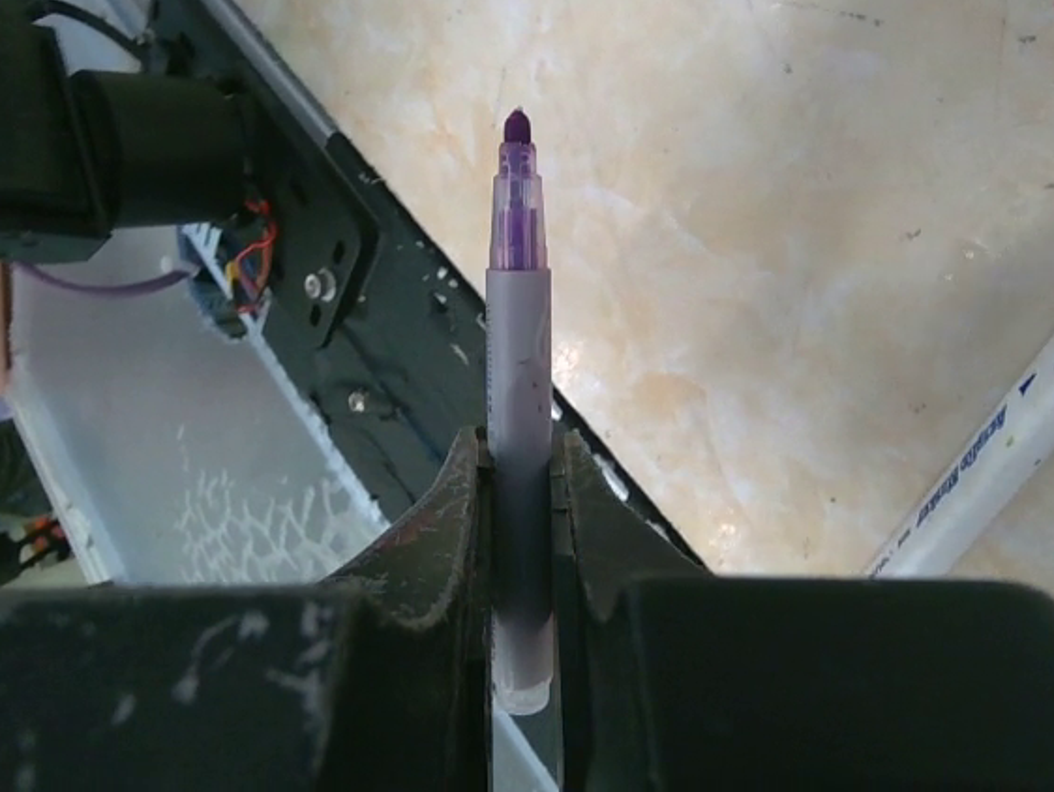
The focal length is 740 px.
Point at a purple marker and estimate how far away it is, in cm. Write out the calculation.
Position in the image: (518, 274)
Edge pixels: (517, 111), (520, 714)
Span in pixels = √((520 - 517)² + (714 - 111)²) = 603 px
Physical span ≈ 10.2 cm
Depth = focal length · physical span / span in pixels = 740 · 10.2 / 603 = 12.5 cm
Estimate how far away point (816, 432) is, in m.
0.185
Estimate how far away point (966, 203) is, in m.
0.153
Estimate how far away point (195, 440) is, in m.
0.443
